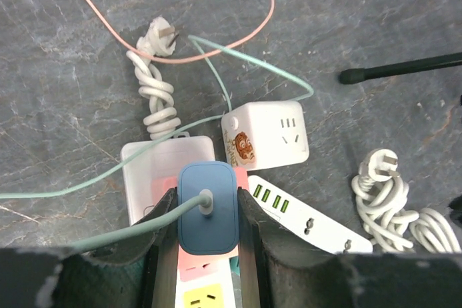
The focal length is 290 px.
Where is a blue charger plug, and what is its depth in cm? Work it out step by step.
Location: (208, 229)
Edges: (208, 161), (208, 255)
Span in the image = 255 - 161 = 94 px
Actual span ~ 4.2 cm
Distance from the camera = focal length * actual span / span in the image = 290 * 4.2 / 94 = 13.0 cm
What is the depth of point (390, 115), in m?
0.373
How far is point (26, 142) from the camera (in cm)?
23.5
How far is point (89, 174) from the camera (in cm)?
24.9
